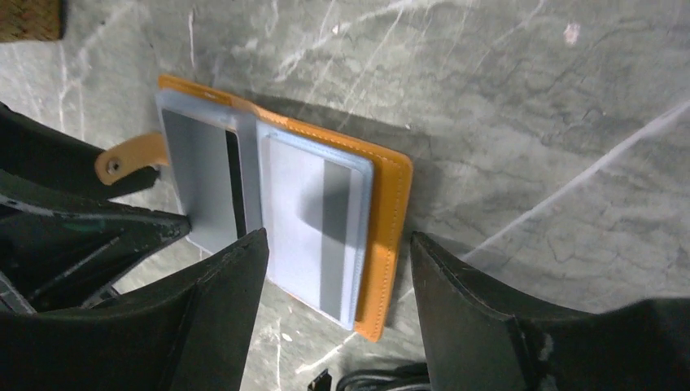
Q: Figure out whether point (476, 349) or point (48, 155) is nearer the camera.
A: Point (476, 349)
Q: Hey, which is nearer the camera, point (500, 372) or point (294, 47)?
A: Point (500, 372)
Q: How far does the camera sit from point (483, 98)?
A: 11.7cm
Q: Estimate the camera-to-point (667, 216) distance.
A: 10.3cm
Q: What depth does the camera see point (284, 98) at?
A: 16.1cm
